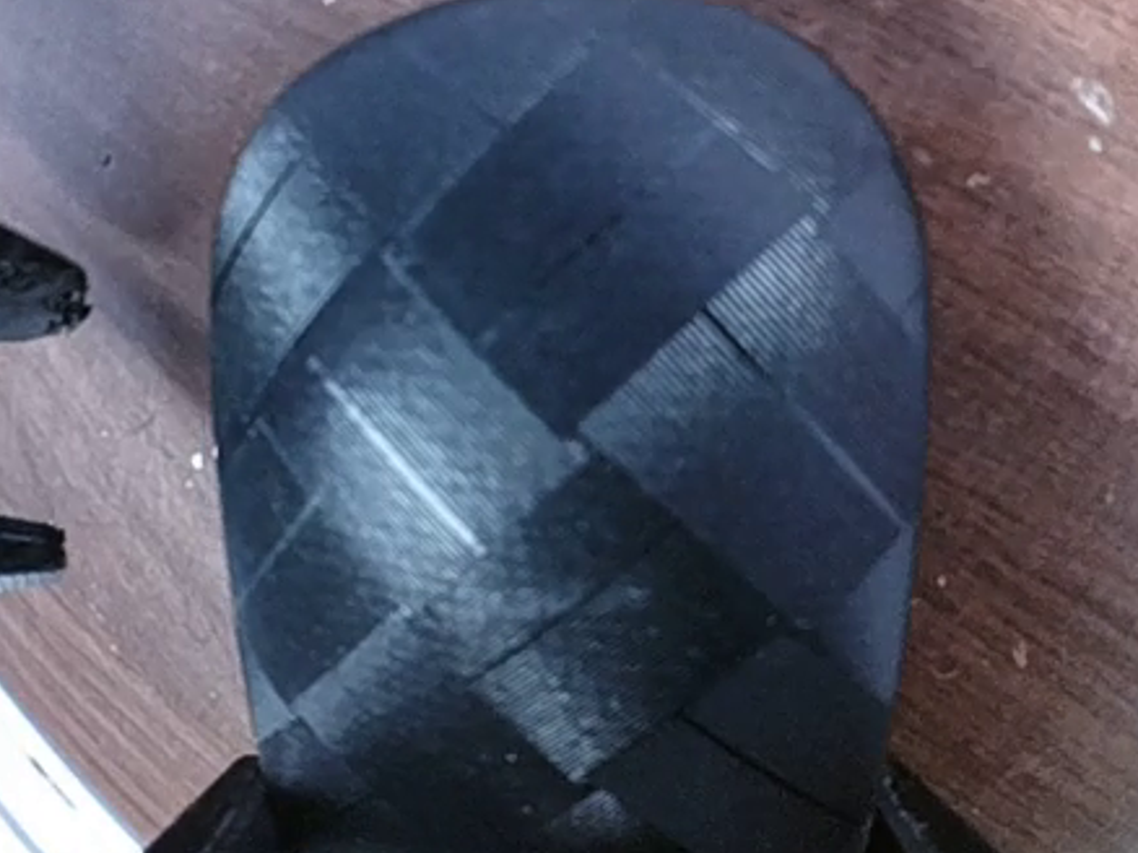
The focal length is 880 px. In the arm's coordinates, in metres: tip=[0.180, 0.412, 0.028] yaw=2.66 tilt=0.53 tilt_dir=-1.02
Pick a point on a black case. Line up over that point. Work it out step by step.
Black case: at (565, 440)
Spot straight below the gripper: (564, 804)
Offset right in the image ≈ 0.012 m
Offset up in the image ≈ 0.052 m
Image right, in the arm's axes = (cos(yaw), sin(yaw)) = (cos(2.66), sin(2.66)) = (-0.886, 0.463)
Image up, in the arm's axes = (-sin(yaw), cos(yaw)) = (-0.463, -0.886)
Move = offset right * image right + offset up * image up = 0.012 * (-0.886, 0.463) + 0.052 * (-0.463, -0.886) = (-0.035, -0.041) m
New position = tip + move = (0.180, 0.412) + (-0.035, -0.041) = (0.145, 0.371) m
Distance to move = sqrt((-0.035)^2 + (-0.041)^2) = 0.054 m
Already lined up (within 0.02 m)? 0.054 >= 0.02, so no
